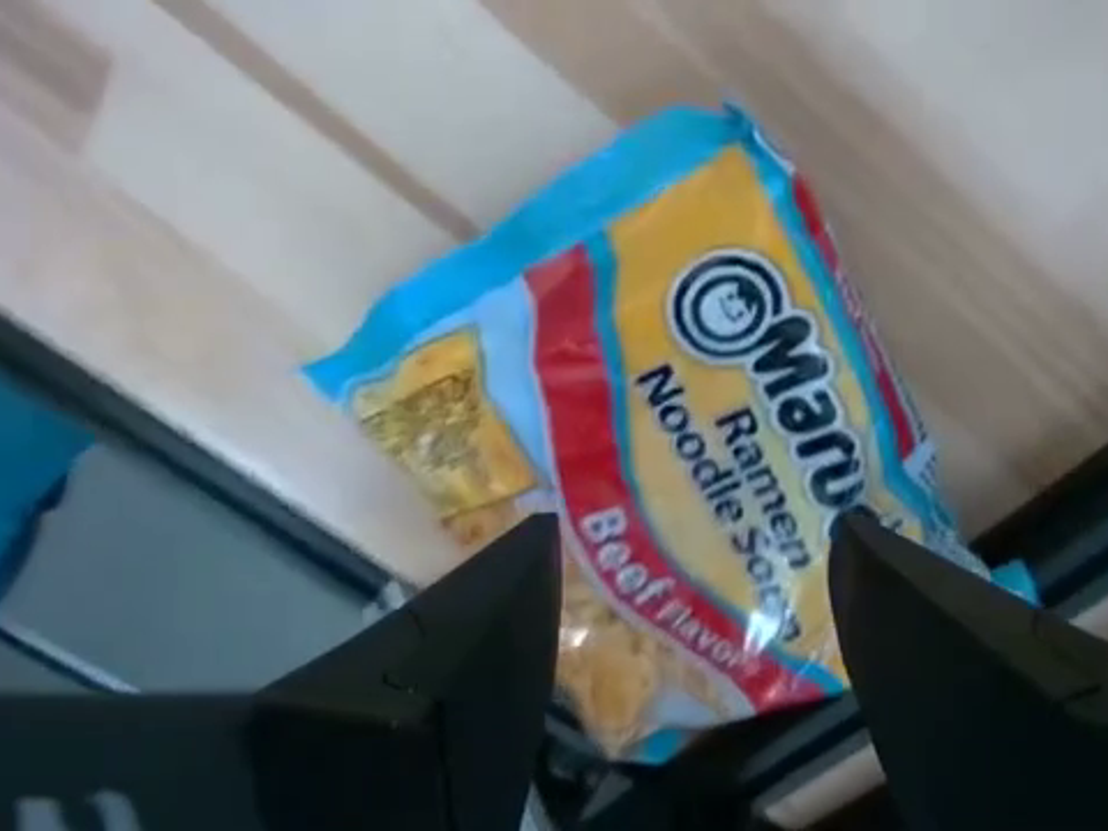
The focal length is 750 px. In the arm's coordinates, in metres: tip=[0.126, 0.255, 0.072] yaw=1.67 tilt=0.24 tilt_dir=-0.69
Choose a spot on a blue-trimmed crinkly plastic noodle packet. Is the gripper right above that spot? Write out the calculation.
Blue-trimmed crinkly plastic noodle packet: pixel (617, 372)
Spot straight below the gripper: (731, 329)
Error right in the image ≈ -0.021 m
Error up in the image ≈ 0.004 m
Image right, in the arm's axes = (cos(yaw), sin(yaw)) = (cos(1.67), sin(1.67)) = (-0.099, 0.995)
Image up, in the arm's axes = (-sin(yaw), cos(yaw)) = (-0.995, -0.099)
Move = error right · image right + error up · image up = -0.021 · (-0.099, 0.995) + 0.004 · (-0.995, -0.099) = (-0.002, -0.021) m
Goal = tip + move = (0.126, 0.255) + (-0.002, -0.021) = (0.124, 0.234) m
Length of the move = √((-0.002)² + (-0.021)²) = 0.021 m
Lined up (within 0.02 m)? 0.021 ≥ 0.02, so no
